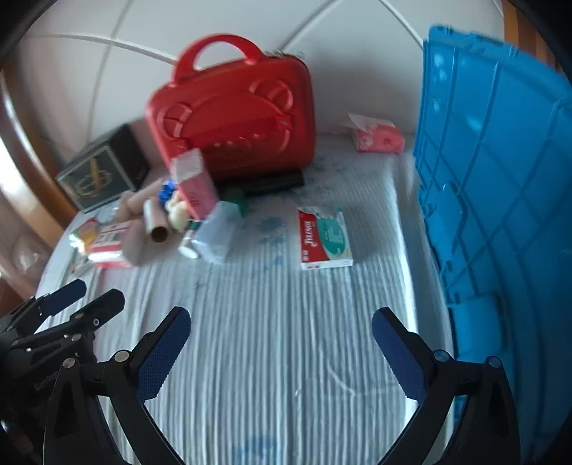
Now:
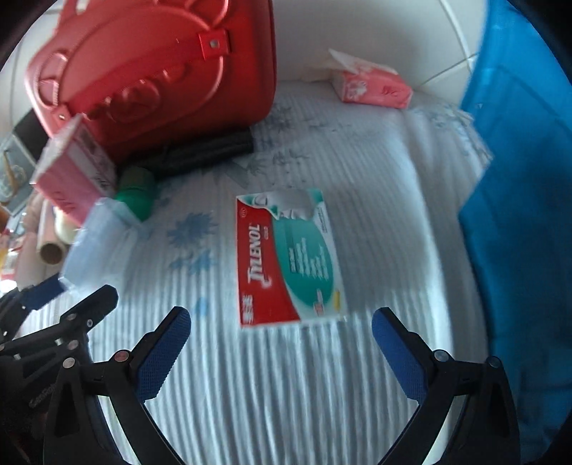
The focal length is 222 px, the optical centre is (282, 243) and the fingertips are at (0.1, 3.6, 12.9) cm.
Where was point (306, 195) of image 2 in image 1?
[333, 208]
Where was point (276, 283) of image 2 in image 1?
[319, 244]
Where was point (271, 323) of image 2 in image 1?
[317, 261]
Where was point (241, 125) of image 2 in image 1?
[296, 168]
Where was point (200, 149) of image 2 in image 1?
[273, 181]
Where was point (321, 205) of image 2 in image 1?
[340, 213]
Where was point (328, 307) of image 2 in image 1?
[343, 255]
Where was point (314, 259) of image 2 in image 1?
[336, 235]
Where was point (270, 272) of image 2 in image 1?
[316, 240]
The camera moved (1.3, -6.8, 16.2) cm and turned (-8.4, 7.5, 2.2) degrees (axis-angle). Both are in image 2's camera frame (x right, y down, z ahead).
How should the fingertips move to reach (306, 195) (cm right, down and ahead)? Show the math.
In image 1: (333, 208)
Lens distortion: small
Without the rotation = (333, 208) rotated by (8.4, -7.5, -2.2) degrees = (302, 173)
Shift in y = 173 - 195 = -22 px
Pixels from centre = 173 - 243 = -70 px
Depth = (focal length · move down - pixels from centre · move ahead) / shift = (222 · (-6.8) - (-70) · 16.2) / (-22) = (-1509.6 - (-1134)) / (-22) = -375.6 / (-22) = 17.1 cm
Right of the camera = (x - centre x) · depth / focal length = (306 - 282) · 17.1 / 222 = 1.8 cm
Down from the camera = (y - centre y) · depth / focal length = (195 - 243) · 17.1 / 222 = -3.7 cm
Offset = (right, down, depth) - fingertips = (1.8, -3.7, 17.1) - (0.1, 3.6, 12.9) = (1.7, -7.3, 4.2) cm
If I closed now, would that point be between the fingertips? no
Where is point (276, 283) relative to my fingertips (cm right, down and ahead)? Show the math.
In image 1: (319, 244)
Lens distortion: small
Without the rotation = (319, 244) rotated by (8.4, -7.5, -2.2) degrees = (289, 211)
Shift in y = 211 - 283 = -72 px
Pixels from centre = 211 - 243 = -32 px
Depth = (focal length · move down - pixels from centre · move ahead) / shift = (222 · (-6.8) - (-32) · 16.2) / (-72) = (-1509.6 - (-518.4)) / (-72) = -991.2 / (-72) = 13.8 cm
Right of the camera = (x - centre x) · depth / focal length = (276 - 282) · 13.8 / 222 = -0.4 cm
Down from the camera = (y - centre y) · depth / focal length = (283 - 243) · 13.8 / 222 = 2.5 cm
Offset = (right, down, depth) - fingertips = (-0.4, 2.5, 13.8) - (0.1, 3.6, 12.9) = (-0.5, -1.1, 0.9) cm
If I closed now, would that point be between the fingertips? maybe
